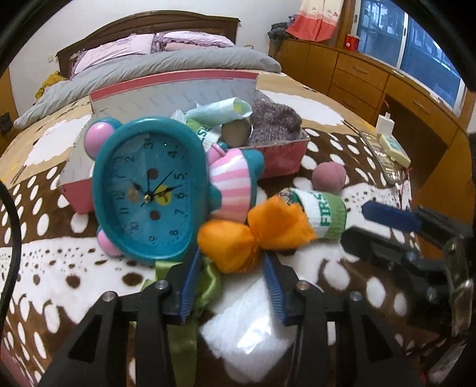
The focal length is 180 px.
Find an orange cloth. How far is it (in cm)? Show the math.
Pixel: (278, 226)
Endpoints: (207, 256), (303, 210)
Apparent size = √((303 − 207)² + (256 − 210)²) = 106 px
Real size ≈ 6.5 cm
Depth = focal length × real size ÷ apparent size = 180 × 6.5 ÷ 106 = 11.0 cm
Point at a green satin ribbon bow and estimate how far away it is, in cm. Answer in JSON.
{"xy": [182, 336], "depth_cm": 8.6}
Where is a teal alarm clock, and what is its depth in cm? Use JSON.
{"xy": [151, 184], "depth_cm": 12.1}
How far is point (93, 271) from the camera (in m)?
0.12
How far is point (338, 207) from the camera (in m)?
0.15
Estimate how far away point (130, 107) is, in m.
0.23
